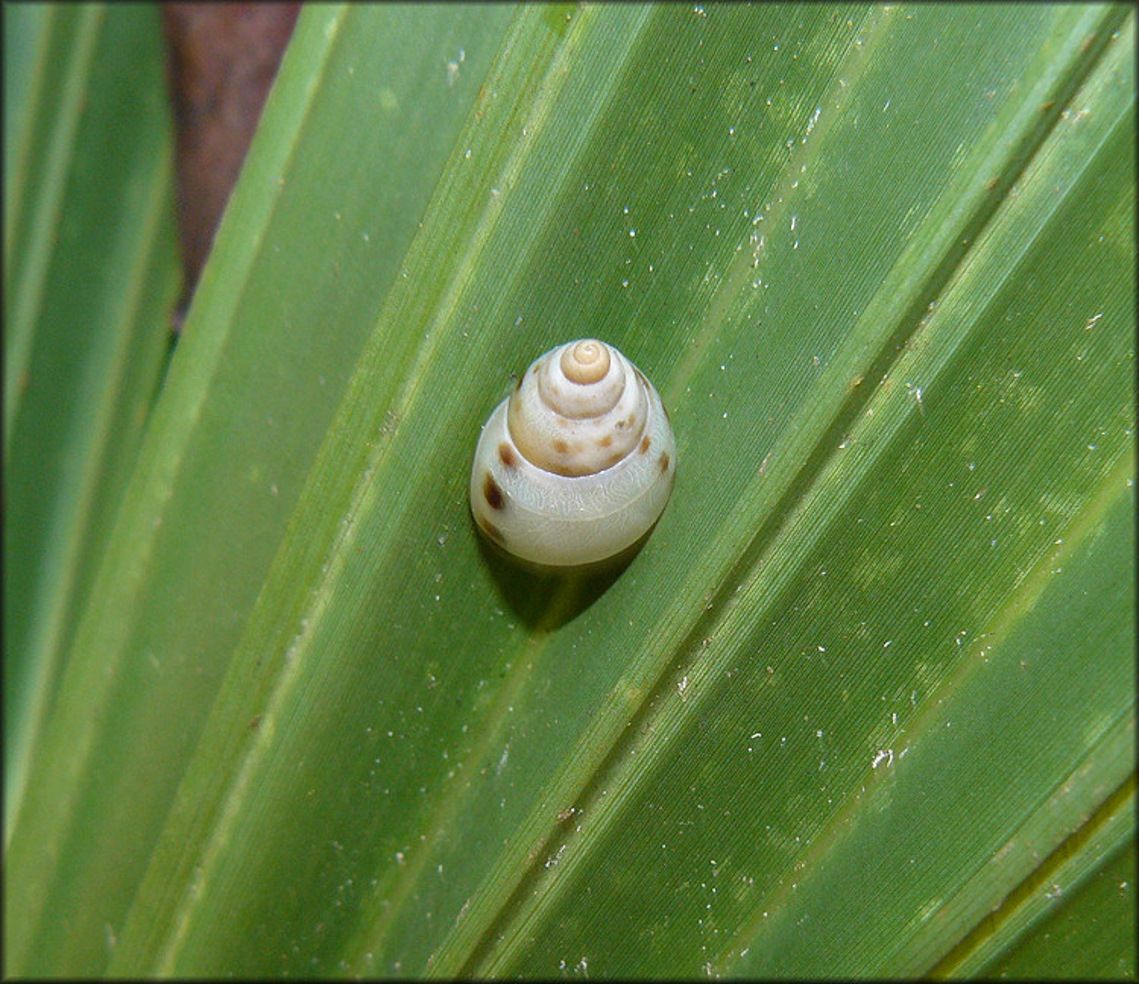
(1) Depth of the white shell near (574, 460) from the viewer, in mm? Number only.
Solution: 81
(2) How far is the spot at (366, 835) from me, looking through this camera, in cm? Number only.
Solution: 9.0
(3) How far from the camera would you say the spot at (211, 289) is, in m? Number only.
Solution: 0.098
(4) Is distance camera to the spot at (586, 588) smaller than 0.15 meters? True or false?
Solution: True.
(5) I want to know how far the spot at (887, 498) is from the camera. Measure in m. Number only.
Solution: 0.074
